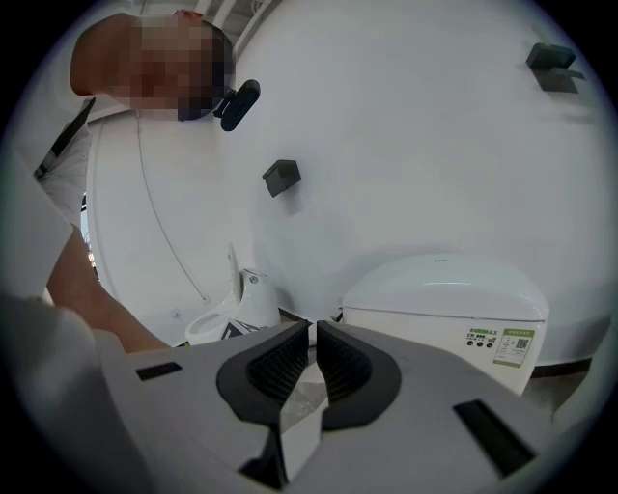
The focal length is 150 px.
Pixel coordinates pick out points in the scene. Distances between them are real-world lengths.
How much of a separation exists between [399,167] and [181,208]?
6.198ft

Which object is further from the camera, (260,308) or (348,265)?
(260,308)

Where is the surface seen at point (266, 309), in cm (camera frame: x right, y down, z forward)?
(-29.6, 40.5, 88.0)

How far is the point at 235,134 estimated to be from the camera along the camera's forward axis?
3.410 ft

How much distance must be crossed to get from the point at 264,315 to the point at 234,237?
1155 millimetres

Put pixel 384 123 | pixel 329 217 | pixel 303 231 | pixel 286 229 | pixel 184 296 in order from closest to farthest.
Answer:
pixel 384 123 < pixel 329 217 < pixel 303 231 < pixel 286 229 < pixel 184 296

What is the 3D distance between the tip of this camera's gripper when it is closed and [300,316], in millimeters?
1160

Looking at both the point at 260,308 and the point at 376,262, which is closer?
the point at 376,262

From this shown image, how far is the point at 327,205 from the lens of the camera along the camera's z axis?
641 millimetres

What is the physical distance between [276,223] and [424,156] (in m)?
0.86

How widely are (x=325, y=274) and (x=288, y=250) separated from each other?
32.3 centimetres

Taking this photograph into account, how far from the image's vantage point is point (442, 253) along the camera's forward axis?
1.206 feet

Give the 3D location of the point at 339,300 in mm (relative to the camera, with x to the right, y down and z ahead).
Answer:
(153, 293, 760)

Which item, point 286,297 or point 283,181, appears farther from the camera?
point 286,297

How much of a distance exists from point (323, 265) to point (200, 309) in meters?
1.49

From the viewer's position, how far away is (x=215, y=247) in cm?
147.5

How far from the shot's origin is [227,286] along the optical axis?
5.008 ft

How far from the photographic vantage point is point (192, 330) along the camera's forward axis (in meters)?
0.74

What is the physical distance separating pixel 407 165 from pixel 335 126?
32.3 cm

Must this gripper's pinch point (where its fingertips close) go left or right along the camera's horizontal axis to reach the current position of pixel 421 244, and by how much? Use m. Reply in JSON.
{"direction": "right", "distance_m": 0.371}

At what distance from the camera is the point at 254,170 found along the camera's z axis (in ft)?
3.19

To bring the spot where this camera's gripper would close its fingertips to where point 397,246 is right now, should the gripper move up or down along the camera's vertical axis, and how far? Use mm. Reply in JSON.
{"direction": "up", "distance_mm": 55}

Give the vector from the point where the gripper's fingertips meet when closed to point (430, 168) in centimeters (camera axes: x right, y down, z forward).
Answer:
(36.0, -28.8, 22.3)

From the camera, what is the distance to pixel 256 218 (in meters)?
1.14

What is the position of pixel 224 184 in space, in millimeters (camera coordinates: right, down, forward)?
(-1037, -745, 1503)

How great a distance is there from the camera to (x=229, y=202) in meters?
1.50

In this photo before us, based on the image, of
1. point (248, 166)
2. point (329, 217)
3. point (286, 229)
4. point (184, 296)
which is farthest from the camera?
point (184, 296)
